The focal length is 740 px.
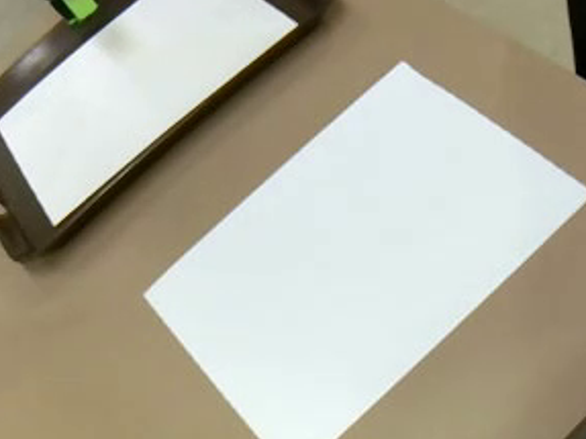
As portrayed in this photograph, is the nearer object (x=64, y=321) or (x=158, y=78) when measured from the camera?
(x=64, y=321)

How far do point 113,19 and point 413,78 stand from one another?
382mm

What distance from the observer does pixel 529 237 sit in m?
0.505

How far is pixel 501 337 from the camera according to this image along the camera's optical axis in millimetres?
473

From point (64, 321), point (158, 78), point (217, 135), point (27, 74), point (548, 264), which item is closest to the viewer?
point (548, 264)

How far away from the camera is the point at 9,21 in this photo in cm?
258.0

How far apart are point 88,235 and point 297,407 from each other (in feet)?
0.893

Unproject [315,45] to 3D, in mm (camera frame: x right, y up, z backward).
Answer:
(19, 164, -681)

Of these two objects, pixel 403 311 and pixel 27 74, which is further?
pixel 27 74

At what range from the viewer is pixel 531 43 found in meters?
1.761

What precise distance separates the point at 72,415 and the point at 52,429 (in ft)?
0.073

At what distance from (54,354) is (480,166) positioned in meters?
0.382

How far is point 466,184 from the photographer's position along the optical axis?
1.791 feet

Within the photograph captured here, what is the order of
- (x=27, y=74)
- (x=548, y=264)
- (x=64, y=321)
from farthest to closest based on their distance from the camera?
1. (x=27, y=74)
2. (x=64, y=321)
3. (x=548, y=264)

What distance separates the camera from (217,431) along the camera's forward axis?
50.9 cm

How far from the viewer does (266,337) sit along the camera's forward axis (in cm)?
53.5

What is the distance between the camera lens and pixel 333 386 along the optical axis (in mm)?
496

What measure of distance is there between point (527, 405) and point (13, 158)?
0.574 meters

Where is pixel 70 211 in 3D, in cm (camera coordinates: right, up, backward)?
(-19.9, 1.2, -64.1)

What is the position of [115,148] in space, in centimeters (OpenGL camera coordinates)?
(-17.0, 7.2, -69.6)

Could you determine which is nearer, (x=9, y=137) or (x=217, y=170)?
(x=217, y=170)

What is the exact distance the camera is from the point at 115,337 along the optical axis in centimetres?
58.4

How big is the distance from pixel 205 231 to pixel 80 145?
0.645 feet
